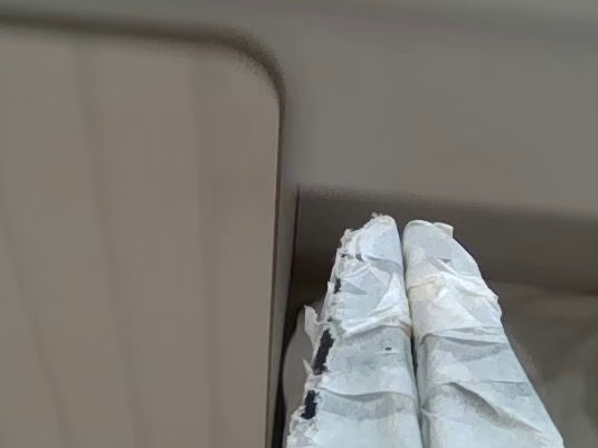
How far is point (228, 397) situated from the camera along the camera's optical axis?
0.384 metres

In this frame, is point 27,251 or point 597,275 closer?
point 27,251

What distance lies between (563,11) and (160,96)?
148mm

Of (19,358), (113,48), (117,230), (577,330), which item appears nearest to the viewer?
(113,48)

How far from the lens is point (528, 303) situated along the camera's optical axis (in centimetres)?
76.0

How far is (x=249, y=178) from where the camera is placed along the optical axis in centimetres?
29.8

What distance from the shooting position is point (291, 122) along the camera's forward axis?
0.298 m

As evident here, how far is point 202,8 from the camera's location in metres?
0.262

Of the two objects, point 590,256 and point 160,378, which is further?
point 590,256

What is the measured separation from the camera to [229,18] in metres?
0.264

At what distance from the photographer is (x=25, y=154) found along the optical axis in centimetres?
29.8

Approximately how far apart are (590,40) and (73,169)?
0.205 m

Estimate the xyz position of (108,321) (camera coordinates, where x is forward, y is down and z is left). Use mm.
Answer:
(354, 48, 91)

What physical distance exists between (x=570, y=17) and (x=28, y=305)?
0.268 metres

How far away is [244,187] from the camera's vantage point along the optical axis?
30.1 cm

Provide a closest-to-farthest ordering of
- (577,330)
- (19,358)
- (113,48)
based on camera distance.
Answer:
(113,48) < (19,358) < (577,330)

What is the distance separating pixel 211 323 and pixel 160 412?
80mm

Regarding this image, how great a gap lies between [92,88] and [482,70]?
14.6 cm

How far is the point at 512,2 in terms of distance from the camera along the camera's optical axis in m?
0.254

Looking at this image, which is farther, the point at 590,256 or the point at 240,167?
the point at 590,256

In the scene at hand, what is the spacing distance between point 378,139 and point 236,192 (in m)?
0.062

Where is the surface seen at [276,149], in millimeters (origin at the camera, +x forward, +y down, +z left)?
(288, -29, 8)

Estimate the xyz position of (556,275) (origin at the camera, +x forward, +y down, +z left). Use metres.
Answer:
(0.786, 0.057, -0.286)
